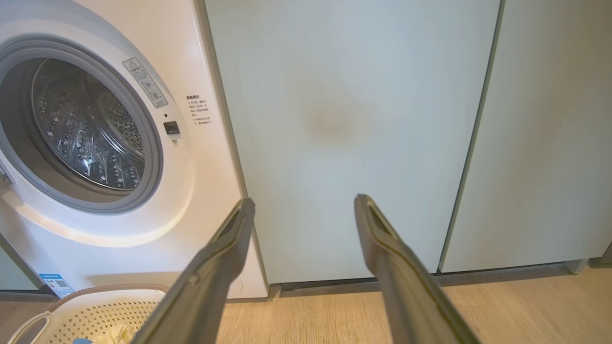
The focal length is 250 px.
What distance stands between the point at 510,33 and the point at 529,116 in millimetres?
147

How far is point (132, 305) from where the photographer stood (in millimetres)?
562

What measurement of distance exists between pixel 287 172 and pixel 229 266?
36.9 cm

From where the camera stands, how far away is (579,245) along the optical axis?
0.55m

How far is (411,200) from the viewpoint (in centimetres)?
48.8

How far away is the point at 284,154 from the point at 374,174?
0.17 meters

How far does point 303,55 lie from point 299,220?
1.021ft

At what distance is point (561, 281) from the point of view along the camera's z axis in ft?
2.02

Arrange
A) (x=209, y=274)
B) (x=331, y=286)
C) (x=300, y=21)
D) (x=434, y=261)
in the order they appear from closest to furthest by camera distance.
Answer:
(x=209, y=274), (x=300, y=21), (x=434, y=261), (x=331, y=286)

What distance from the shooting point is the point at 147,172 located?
18.64 inches

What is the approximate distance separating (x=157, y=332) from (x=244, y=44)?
375mm

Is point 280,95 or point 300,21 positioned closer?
point 300,21

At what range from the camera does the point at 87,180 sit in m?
0.53

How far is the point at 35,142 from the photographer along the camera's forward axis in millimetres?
493

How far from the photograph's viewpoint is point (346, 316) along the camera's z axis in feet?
1.98

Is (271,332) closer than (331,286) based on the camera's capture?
Yes

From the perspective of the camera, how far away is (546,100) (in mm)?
392

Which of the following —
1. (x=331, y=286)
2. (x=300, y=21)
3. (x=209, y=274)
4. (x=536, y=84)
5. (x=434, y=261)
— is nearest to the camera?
(x=209, y=274)

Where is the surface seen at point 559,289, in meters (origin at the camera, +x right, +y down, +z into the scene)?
(0.654, 0.303, 0.599)

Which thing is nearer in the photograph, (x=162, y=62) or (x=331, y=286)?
(x=162, y=62)

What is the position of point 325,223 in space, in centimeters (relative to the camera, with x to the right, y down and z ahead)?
(4.1, 10.7, 51.4)

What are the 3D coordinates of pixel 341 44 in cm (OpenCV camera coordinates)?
(5.2, -18.7, 35.7)

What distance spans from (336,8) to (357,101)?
5.29 inches
